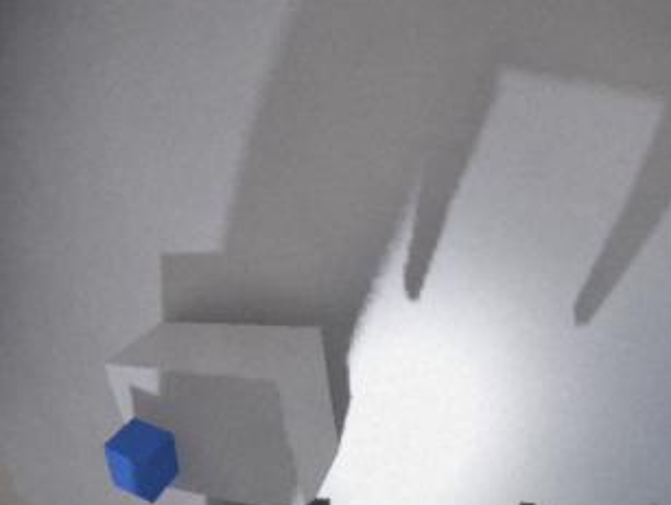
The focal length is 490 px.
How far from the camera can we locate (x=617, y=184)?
6.78 inches

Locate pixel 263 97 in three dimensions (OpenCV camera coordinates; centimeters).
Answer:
(-3.4, -6.9, 21.5)

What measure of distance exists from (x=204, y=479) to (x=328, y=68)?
19.8 centimetres

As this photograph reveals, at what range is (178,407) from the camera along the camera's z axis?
212 mm

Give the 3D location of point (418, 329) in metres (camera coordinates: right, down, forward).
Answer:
(0.037, 0.034, 0.217)

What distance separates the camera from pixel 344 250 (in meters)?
0.220

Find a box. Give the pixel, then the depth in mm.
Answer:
(234,407), 199 mm

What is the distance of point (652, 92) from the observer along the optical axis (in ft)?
0.519

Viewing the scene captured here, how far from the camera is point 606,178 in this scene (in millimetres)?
173

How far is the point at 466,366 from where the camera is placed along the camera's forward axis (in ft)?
0.703

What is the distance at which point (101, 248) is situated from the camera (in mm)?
272

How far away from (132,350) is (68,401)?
151mm

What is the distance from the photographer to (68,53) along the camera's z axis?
9.77 inches

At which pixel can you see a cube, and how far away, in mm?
(143, 460), 198 mm
